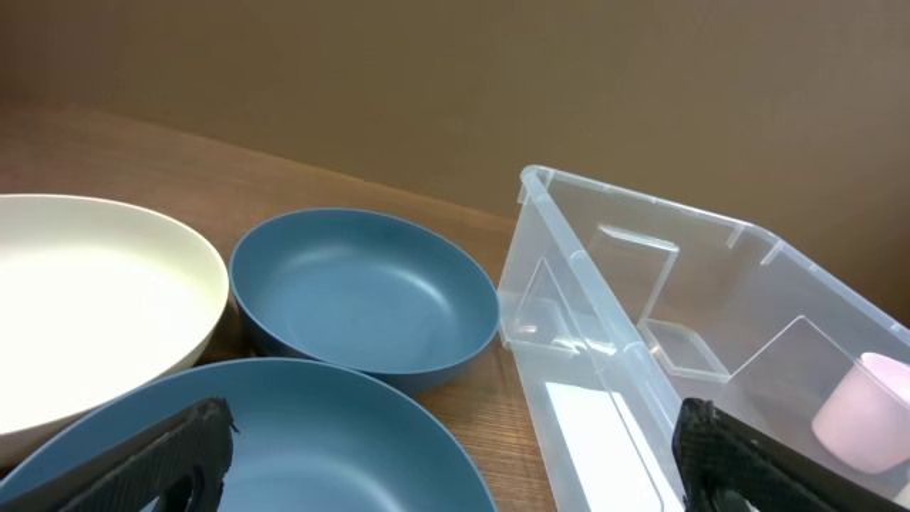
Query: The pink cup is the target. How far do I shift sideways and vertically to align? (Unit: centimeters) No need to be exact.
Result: right 28 / down 17
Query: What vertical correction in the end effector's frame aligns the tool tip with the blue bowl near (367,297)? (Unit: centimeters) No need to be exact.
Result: down 13
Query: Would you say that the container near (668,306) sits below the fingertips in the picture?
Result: No
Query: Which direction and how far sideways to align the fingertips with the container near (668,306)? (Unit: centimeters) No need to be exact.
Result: right 21
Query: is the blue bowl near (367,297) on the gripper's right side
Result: No
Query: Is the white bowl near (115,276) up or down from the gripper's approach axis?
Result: down
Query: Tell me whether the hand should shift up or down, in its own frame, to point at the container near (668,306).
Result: down
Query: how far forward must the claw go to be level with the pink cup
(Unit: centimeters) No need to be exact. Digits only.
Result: 16
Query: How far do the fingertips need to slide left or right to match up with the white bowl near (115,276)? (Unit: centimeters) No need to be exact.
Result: left 25
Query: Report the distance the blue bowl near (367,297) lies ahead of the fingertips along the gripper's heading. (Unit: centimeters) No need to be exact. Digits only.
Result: 27
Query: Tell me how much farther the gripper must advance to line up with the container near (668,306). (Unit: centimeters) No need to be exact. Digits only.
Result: 33
